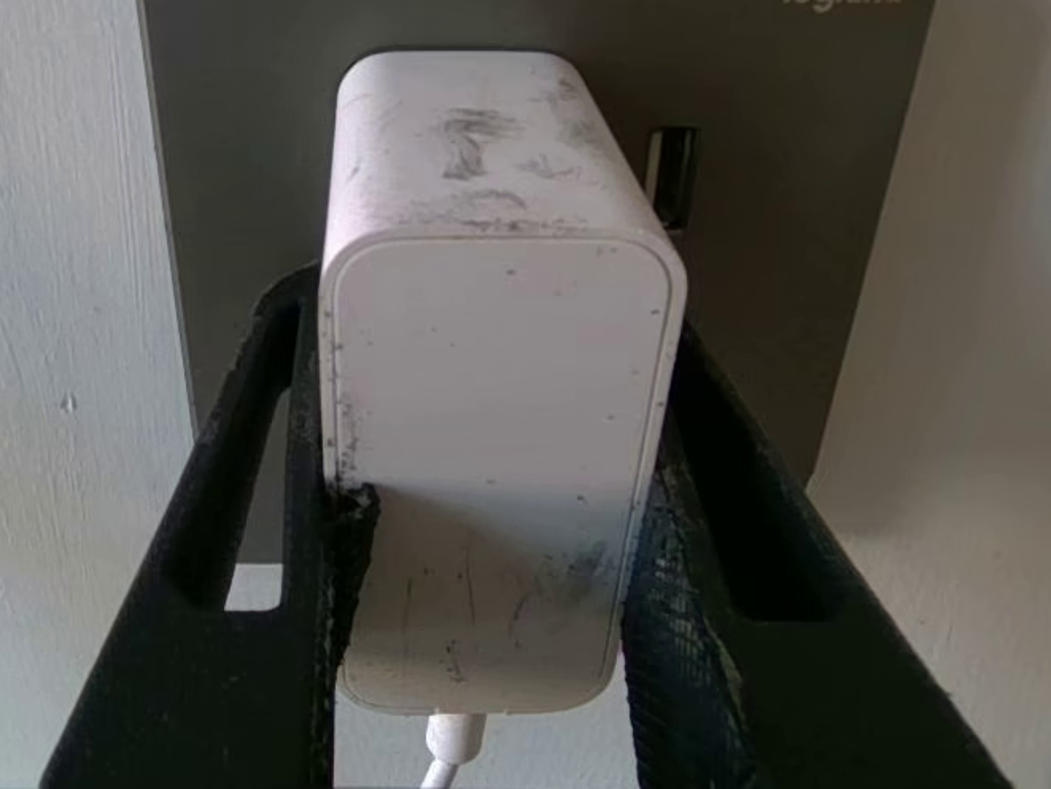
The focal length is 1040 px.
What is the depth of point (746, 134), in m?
0.13
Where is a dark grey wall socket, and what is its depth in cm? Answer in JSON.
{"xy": [736, 34], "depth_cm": 12.1}
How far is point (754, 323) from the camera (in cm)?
14.0
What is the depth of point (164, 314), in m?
0.15
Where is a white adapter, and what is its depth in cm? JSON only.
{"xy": [504, 272], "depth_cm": 8.7}
